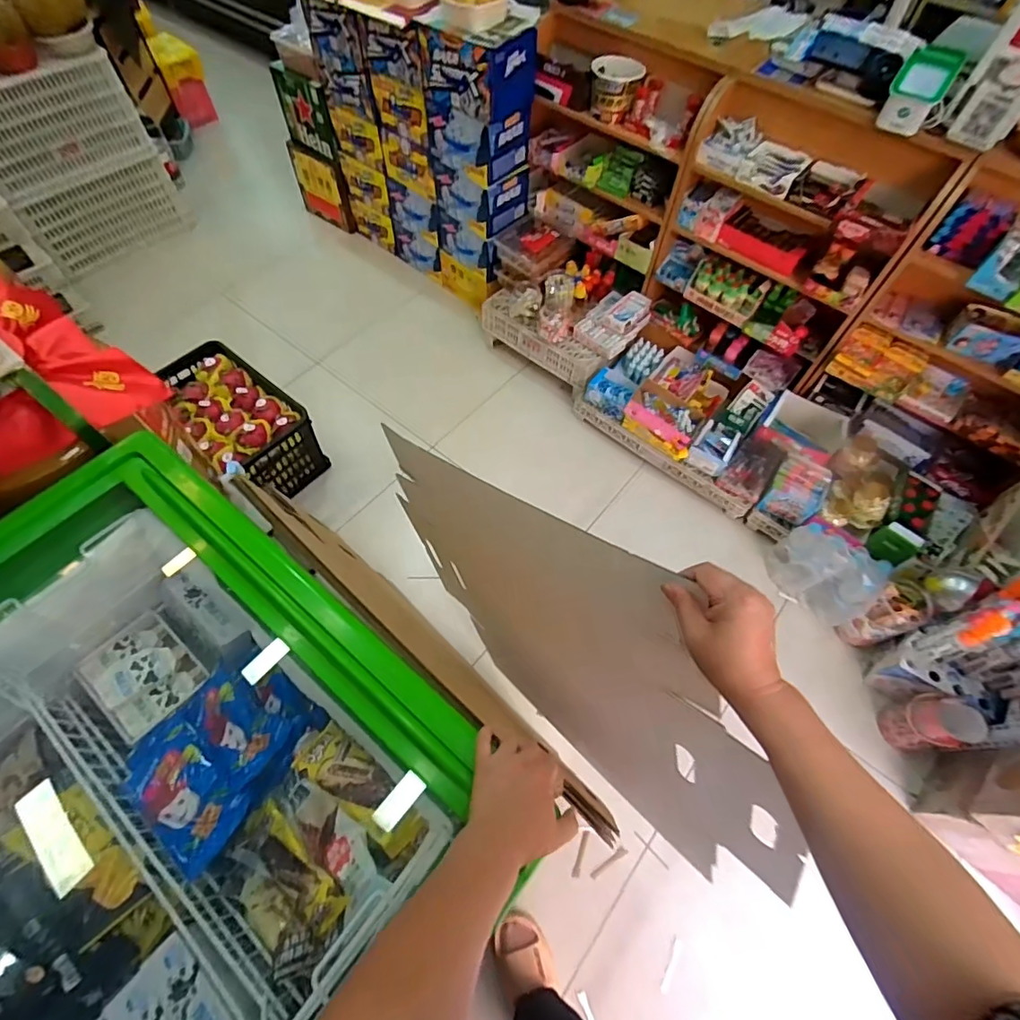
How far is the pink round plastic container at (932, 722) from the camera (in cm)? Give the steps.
Edges: (877, 724), (985, 721)
Physical span: about 27.1 cm
Span in the image = sqrt((985 - 877)^2 + (724 - 721)^2) = 108 px
Focal length: about 510 px
Distance from the camera = focal length * physical span / span in the image = 510 * 27.1 / 108 = 128.0 cm
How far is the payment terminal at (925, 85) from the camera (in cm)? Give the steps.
Edges: (946, 48), (889, 133)
Physical span: about 22.0 cm
Span in the image = sqrt((946 - 889)^2 + (133 - 48)^2) = 102 px
Distance from the camera = focal length * physical span / span in the image = 510 * 22.0 / 102 = 110.0 cm
